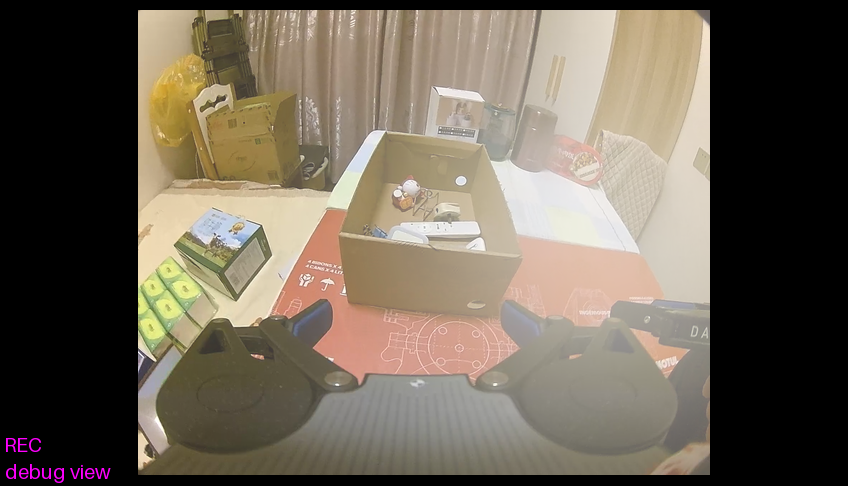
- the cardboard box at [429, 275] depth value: 31.3 cm.
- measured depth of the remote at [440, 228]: 48.8 cm.
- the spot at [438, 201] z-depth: 58.3 cm.
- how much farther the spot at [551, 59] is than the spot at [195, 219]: 15.1 cm.
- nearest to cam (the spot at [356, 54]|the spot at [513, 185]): The spot at [513, 185].
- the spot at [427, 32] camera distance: 122.7 cm.
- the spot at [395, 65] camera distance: 131.7 cm.
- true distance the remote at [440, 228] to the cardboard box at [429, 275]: 18.8 cm.
